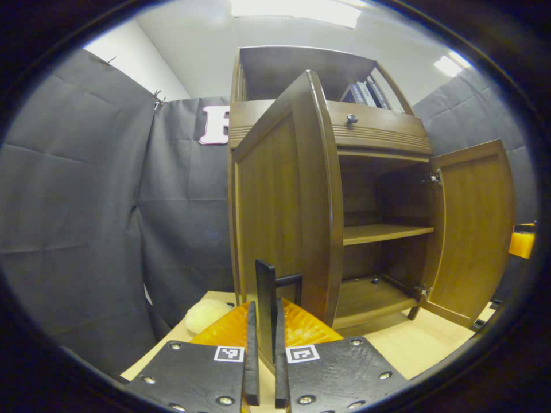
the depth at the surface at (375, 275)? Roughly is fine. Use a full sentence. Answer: The surface at (375, 275) appears at a camera distance of 75 centimetres.
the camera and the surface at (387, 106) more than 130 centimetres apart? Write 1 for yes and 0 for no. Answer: 0
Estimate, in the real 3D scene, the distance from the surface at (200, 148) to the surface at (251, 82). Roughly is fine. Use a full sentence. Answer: In the real scene, the surface at (200, 148) and the surface at (251, 82) are separated by 54 centimetres, point to point.
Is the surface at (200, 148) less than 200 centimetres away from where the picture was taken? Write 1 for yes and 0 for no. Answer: 1
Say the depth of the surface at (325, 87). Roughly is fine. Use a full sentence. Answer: From the viewpoint of this photo, the surface at (325, 87) is 71 centimetres away.
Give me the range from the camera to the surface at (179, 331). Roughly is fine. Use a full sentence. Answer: Looking through the camera, the surface at (179, 331) is about 44 centimetres away.
